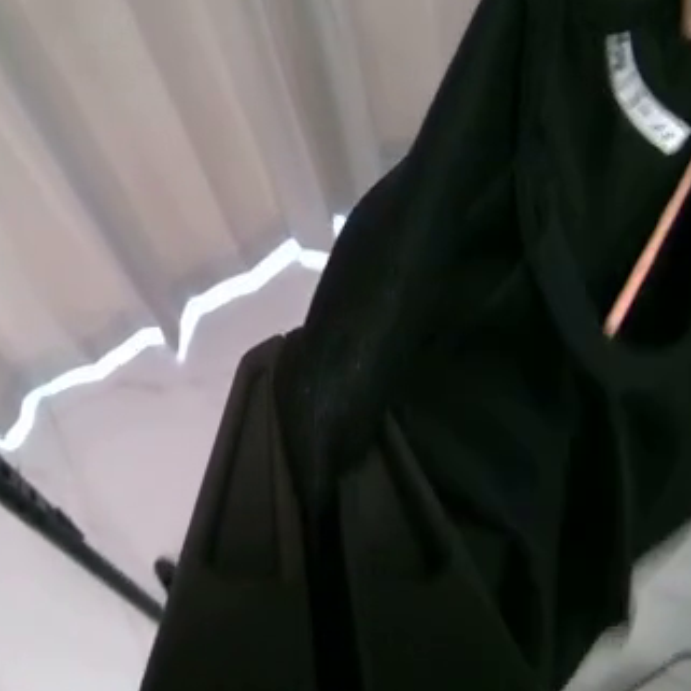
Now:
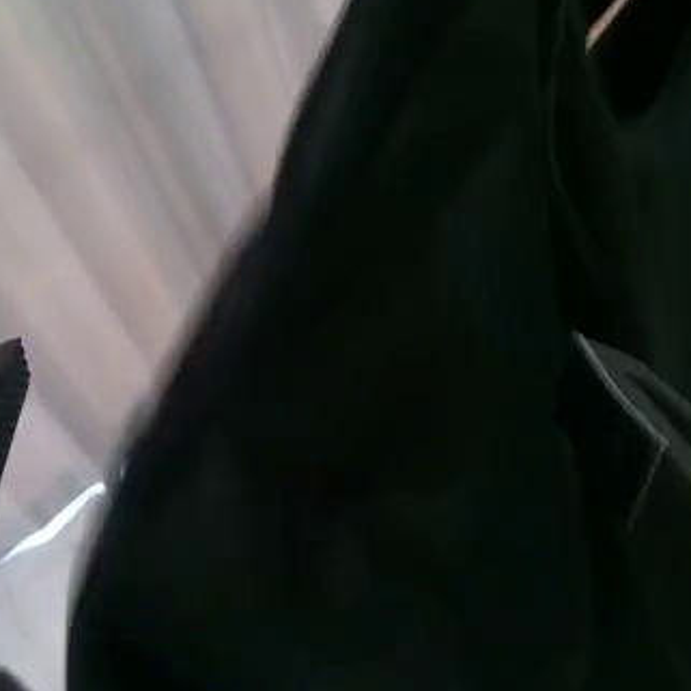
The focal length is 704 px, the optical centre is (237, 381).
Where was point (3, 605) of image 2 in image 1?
[47, 429]
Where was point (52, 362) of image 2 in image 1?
[122, 200]
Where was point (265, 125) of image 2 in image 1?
out of view
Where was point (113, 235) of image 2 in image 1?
[202, 70]
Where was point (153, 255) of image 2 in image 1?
[242, 97]
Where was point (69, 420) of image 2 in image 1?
[132, 262]
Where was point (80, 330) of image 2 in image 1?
[154, 170]
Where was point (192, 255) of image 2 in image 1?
[283, 103]
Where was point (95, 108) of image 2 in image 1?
out of view
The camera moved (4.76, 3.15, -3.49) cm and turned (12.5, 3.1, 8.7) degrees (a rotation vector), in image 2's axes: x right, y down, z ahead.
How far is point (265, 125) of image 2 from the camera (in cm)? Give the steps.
Match in image 1: out of view, so can't triangulate
Depth by eye ≈ 149.9 cm
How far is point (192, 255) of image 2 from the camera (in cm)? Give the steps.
Match in image 1: (283, 103)
Lens distortion: small
With the camera's turn undone = (283, 103) rotated by (-12.5, -3.1, -8.7) degrees = (214, 268)
Parallax in x = 214 - 192 = 22 px
Pixels from centre = 214 - 237 = -23 px
Depth = (focal length * move right - pixels from centre * move ahead) / parallax = (704 * 4.76 - (-23) * (-3.49)) / 22 = (3351.04 - 80.27) / 22 = 3270.77 / 22 = 148.7 cm
